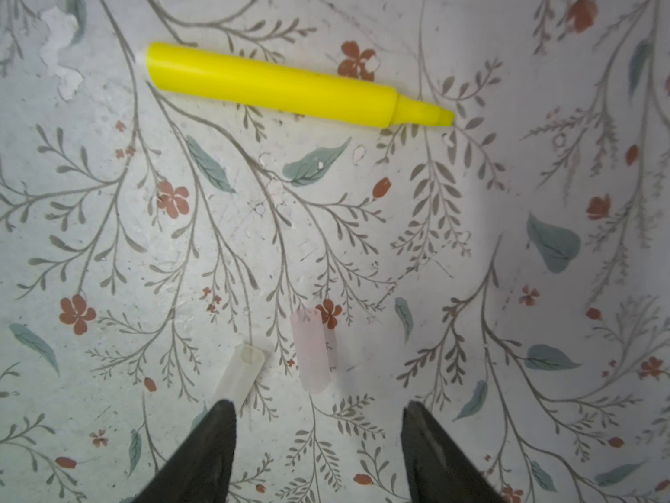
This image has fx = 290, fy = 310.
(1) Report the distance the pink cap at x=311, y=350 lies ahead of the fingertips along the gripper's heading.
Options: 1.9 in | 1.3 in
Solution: 1.9 in
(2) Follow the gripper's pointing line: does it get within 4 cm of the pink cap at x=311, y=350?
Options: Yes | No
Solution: Yes
